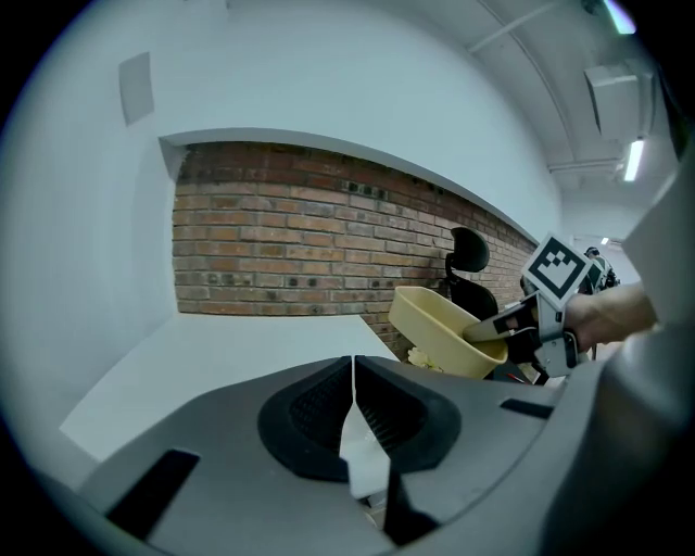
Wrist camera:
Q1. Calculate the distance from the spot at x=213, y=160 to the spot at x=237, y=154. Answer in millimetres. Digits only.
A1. 99

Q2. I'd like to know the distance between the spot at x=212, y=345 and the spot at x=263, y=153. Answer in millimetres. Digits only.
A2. 695

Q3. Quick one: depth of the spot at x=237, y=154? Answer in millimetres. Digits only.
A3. 469

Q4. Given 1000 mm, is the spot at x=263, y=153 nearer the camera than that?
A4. Yes

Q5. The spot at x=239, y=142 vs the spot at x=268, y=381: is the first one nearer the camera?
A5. No

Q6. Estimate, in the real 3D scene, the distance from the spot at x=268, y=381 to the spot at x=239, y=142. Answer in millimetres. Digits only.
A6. 795

